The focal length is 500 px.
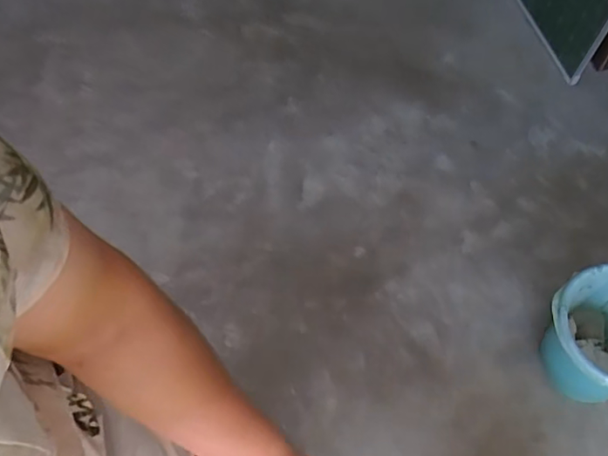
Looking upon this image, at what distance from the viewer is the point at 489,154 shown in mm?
1545

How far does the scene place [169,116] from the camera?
5.638 ft

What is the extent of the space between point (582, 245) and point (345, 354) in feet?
2.333

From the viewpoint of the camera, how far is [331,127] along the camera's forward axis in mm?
1700

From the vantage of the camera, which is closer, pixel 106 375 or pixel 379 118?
pixel 106 375

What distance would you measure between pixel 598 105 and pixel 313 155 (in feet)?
3.278

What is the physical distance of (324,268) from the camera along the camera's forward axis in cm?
141.6

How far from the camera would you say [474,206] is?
146.0 cm

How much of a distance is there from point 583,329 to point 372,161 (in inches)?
31.03

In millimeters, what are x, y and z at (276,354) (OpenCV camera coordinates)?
(-65, 328, 1340)

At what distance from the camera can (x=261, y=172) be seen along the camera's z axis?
64.32 inches

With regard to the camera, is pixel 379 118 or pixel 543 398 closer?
pixel 543 398

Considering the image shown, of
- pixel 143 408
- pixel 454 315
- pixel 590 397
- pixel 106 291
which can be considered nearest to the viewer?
pixel 106 291

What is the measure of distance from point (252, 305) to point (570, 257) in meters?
0.884

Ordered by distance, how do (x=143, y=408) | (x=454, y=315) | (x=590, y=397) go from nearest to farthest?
(x=143, y=408) < (x=590, y=397) < (x=454, y=315)

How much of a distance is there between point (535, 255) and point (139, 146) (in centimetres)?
128.4

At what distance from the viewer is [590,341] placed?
107.5 cm

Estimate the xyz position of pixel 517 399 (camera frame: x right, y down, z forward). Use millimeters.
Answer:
(514, 414, 1165)

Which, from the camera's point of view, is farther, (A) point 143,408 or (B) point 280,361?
(B) point 280,361

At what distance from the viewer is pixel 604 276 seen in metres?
1.031

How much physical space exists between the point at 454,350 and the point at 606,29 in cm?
108.1

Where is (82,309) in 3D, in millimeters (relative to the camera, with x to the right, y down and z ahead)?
(-142, 52, 350)

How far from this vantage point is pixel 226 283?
56.81 inches
